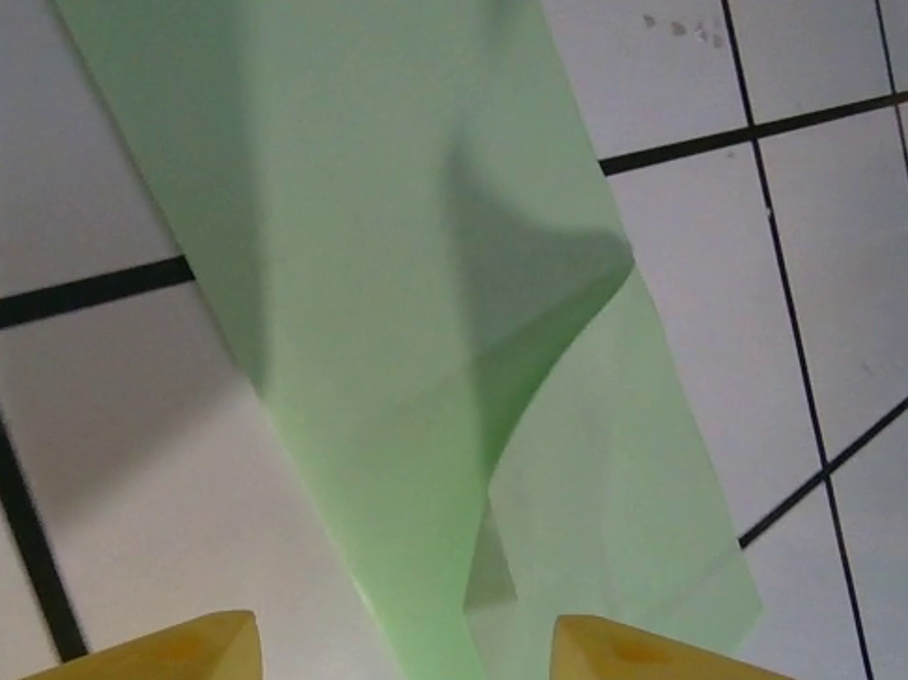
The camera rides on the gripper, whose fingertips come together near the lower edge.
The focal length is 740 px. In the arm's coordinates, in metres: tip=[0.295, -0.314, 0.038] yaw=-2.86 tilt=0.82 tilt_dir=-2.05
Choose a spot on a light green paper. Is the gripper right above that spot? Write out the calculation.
Light green paper: pixel (344, 111)
Going straight down, the gripper lands at: (294, 611)
Error right in the image ~ 0.007 m
Error up in the image ~ 0.083 m
Image right, in the arm's axes = (cos(yaw), sin(yaw)) = (cos(-2.86), sin(-2.86)) = (-0.961, -0.278)
Image up, in the arm's axes = (-sin(yaw), cos(yaw)) = (0.278, -0.961)
Move = error right * image right + error up * image up = 0.007 * (-0.961, -0.278) + 0.083 * (0.278, -0.961) = (0.016, -0.082) m
Target = tip + move = (0.295, -0.314) + (0.016, -0.082) = (0.311, -0.396) m
Distance to move = sqrt(0.016**2 + (-0.082)**2) = 0.084 m
Lined up (within 0.02 m)? 0.084 >= 0.02, so no
